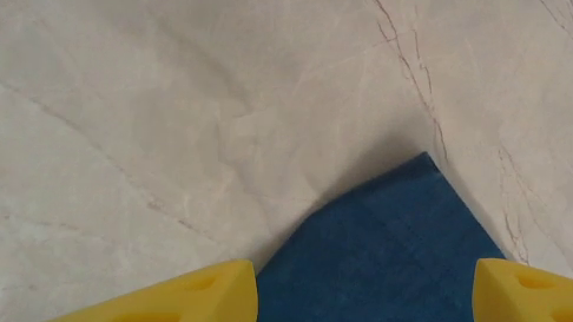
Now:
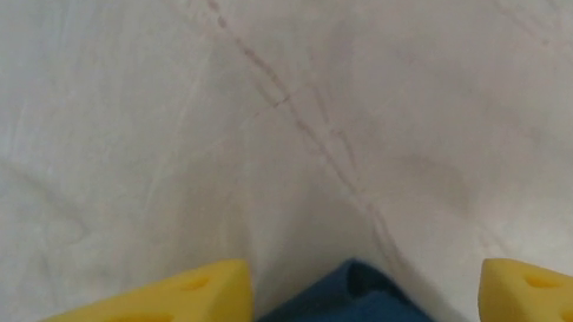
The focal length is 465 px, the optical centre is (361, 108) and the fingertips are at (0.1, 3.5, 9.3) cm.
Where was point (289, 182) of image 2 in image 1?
[387, 95]
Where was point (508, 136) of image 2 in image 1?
[528, 88]
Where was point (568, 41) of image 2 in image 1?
out of view
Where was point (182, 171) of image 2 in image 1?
[319, 77]
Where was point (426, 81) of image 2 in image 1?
[484, 41]
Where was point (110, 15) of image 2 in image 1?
out of view
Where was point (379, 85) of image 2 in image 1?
[455, 38]
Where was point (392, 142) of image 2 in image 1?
[456, 79]
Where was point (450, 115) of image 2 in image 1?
[495, 67]
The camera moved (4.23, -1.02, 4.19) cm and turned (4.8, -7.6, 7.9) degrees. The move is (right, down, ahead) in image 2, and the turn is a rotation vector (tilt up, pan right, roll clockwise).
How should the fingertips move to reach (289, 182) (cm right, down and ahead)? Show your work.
Match in image 1: (387, 95)
Lens distortion: small
With the camera's turn undone = (387, 95) rotated by (-4.8, 7.6, -7.9) degrees = (450, 126)
Parallax in x = 450 − 289 = 161 px
Pixels from centre = 450 − 361 = 89 px
Depth = (focal length × move right − pixels from centre × move ahead) / parallax = (465 × 4.23 − 89 × 4.19) / 161 = (1966.95 − 372.91) / 161 = 1594.04 / 161 = 9.9 cm
Right of the camera = (x − centre x) × depth / focal length = (289 − 361) × 9.9 / 465 = -1.5 cm
Down from the camera = (y − centre y) × depth / focal length = (182 − 108) × 9.9 / 465 = 1.6 cm
Offset = (right, down, depth) − fingertips = (-1.5, 1.6, 9.9) − (0.1, 3.5, 9.3) = (-1.6, -1.9, 0.6) cm
If I closed now, would that point be between the fingertips? maybe
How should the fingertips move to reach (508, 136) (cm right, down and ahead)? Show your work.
Match in image 1: (528, 88)
Lens distortion: small
With the camera's turn undone = (528, 88) rotated by (-4.8, 7.6, -7.9) degrees = (599, 98)
Parallax in x = 599 − 508 = 91 px
Pixels from centre = 599 − 361 = 238 px
Depth = (focal length × move right − pixels from centre × move ahead) / parallax = (465 × 4.23 − 238 × 4.19) / 91 = (1966.95 − 997.22) / 91 = 969.73 / 91 = 10.7 cm
Right of the camera = (x − centre x) × depth / focal length = (508 − 361) × 10.7 / 465 = 3.4 cm
Down from the camera = (y − centre y) × depth / focal length = (136 − 108) × 10.7 / 465 = 0.6 cm
Offset = (right, down, depth) − fingertips = (3.4, 0.6, 10.7) − (0.1, 3.5, 9.3) = (3.3, -2.9, 1.4) cm
If I closed now, would that point be between the fingertips? no
